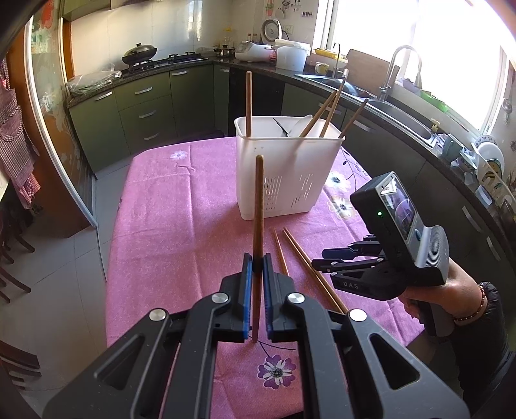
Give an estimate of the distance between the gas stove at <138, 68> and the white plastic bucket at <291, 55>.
Looks like 126.8 cm.
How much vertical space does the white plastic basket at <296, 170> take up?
It's 15.6 cm tall.
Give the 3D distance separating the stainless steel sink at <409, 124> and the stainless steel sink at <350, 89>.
My estimate is 39.0 cm.
